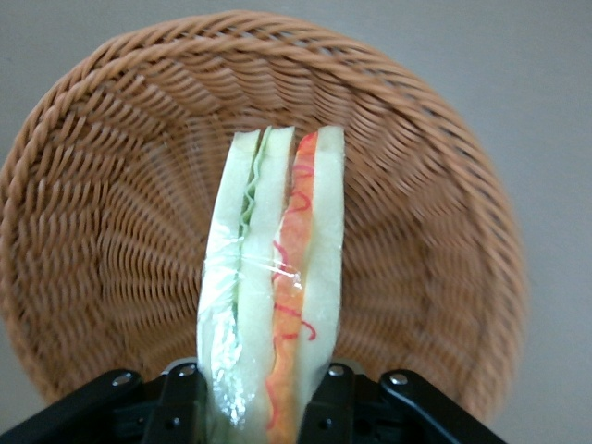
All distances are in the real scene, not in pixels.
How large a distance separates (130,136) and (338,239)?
154 millimetres

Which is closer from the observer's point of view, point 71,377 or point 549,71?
point 549,71

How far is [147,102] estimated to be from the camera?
0.195m

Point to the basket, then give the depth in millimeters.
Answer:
[111,232], 239 millimeters

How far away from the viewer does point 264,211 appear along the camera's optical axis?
13.0cm

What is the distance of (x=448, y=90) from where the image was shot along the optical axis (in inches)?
8.24

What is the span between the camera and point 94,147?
0.206m

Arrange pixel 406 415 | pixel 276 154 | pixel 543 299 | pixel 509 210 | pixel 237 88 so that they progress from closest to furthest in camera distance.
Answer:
pixel 406 415
pixel 276 154
pixel 509 210
pixel 237 88
pixel 543 299

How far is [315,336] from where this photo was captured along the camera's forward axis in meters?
0.116

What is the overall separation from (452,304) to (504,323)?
0.031m

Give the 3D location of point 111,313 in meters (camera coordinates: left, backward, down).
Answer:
(0.133, -0.253, 0.061)

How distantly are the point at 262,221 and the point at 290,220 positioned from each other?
1.0 centimetres

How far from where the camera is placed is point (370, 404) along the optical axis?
10.7 centimetres

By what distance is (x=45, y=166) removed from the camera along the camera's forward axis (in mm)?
196

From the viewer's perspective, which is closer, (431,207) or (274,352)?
(274,352)

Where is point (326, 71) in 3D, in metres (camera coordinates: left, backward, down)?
(-0.013, -0.163, -0.071)

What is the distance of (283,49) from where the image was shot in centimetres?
15.9

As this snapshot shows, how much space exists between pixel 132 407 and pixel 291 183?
3.52 inches
